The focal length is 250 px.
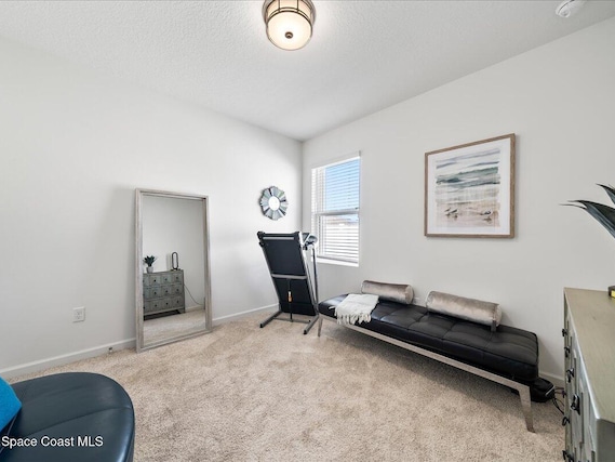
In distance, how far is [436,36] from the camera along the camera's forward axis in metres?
1.97

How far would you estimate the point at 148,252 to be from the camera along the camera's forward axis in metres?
2.70

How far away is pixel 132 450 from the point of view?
89 centimetres

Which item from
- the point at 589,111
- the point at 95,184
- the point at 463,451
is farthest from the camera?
the point at 95,184

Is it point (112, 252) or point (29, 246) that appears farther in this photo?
point (112, 252)

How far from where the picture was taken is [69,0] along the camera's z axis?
1667 millimetres

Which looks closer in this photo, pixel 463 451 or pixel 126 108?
pixel 463 451

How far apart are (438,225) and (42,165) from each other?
375 centimetres

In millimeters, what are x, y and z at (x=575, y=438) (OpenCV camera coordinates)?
(1003, 777, 960)

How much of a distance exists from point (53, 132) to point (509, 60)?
4094mm

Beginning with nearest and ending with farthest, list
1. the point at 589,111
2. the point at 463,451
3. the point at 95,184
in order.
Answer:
1. the point at 463,451
2. the point at 589,111
3. the point at 95,184

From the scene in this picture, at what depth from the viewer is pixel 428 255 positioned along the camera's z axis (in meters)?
2.71

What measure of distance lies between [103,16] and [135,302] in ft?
8.04

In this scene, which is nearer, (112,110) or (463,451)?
(463,451)

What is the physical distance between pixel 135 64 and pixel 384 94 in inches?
98.7

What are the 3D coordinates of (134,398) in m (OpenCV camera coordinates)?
(-1.26, 1.22, 1.80)

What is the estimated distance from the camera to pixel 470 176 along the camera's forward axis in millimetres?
2418

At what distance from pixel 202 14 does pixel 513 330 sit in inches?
133

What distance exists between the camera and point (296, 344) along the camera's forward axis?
8.82 ft

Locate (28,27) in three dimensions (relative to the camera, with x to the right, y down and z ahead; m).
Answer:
(-2.16, -1.57, 1.90)

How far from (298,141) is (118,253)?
9.88 ft

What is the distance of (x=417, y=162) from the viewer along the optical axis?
2.80 meters

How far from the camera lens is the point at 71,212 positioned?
90.7 inches
